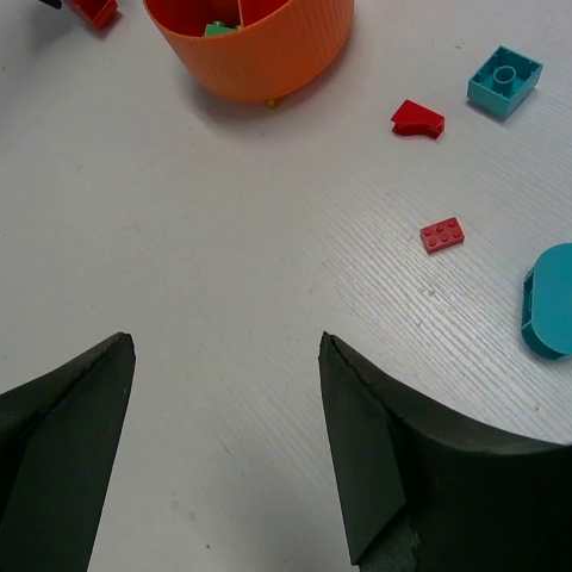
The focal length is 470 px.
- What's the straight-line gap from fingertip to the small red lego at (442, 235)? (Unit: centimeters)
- approximately 21.6 centimetres
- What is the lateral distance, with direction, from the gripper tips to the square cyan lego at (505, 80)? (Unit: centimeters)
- right: 18.2 centimetres
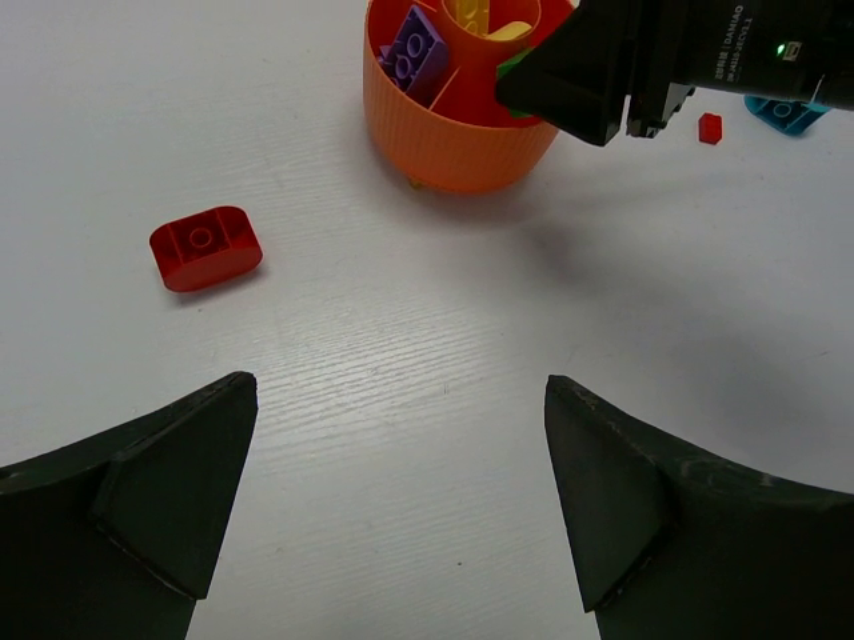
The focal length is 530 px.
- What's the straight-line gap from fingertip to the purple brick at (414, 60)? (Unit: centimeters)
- approximately 25.7 centimetres
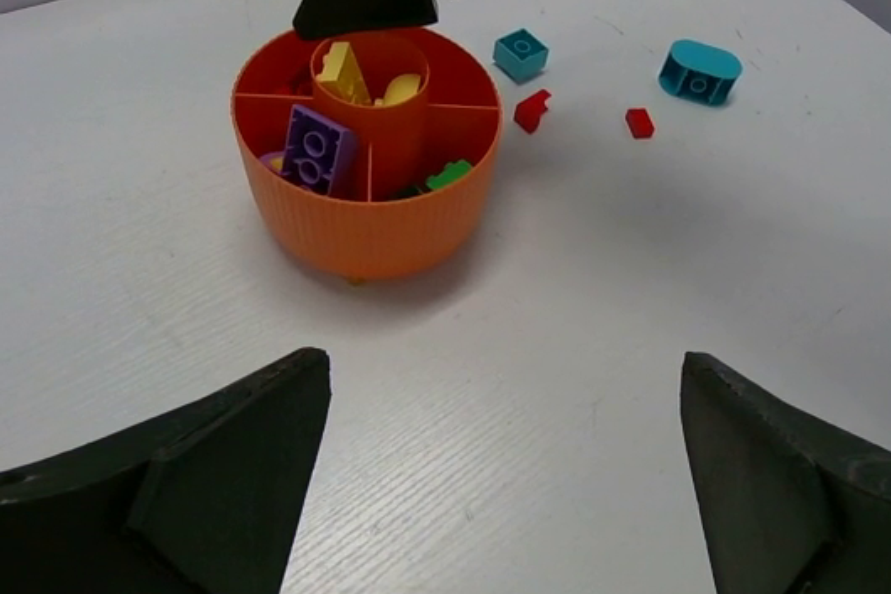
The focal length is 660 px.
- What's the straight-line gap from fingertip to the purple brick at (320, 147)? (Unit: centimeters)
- approximately 24.2 centimetres
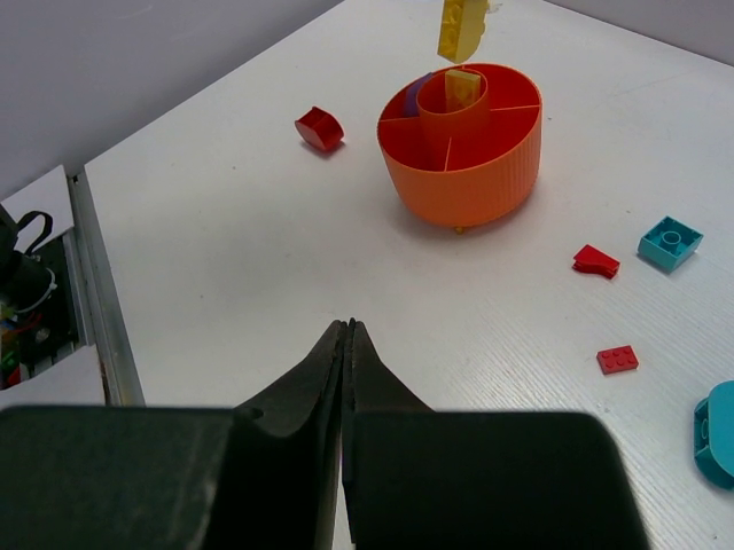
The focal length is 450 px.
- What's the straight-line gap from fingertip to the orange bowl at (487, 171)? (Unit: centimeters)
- approximately 26.7 centimetres
